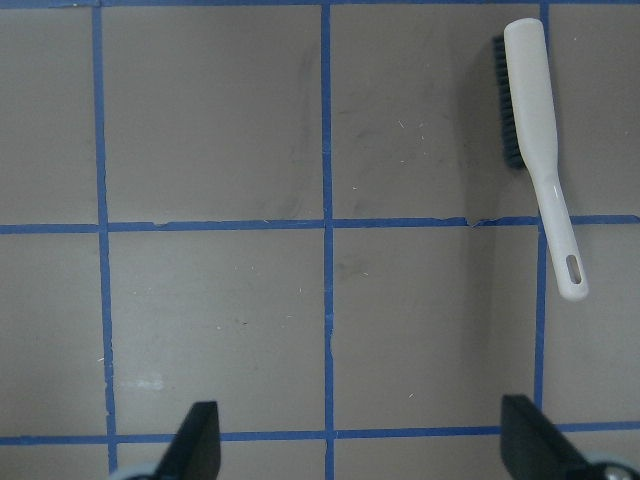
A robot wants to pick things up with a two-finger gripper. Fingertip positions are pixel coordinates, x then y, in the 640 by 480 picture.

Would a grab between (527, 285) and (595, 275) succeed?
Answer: No

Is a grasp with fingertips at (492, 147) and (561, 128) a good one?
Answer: Yes

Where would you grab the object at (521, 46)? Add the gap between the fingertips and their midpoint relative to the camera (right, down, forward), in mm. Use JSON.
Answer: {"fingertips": [[509, 183], [560, 136]], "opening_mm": 71, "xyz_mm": [220, -84, 479]}

